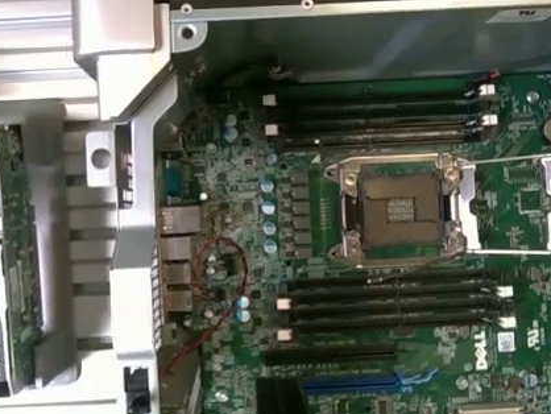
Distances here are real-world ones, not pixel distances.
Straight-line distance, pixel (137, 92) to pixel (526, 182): 288 mm.
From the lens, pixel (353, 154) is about 368 mm away.
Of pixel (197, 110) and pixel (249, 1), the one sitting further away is pixel (197, 110).
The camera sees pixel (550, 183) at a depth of 330 mm.
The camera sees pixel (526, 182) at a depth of 377 mm.
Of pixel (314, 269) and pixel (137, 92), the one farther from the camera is pixel (314, 269).
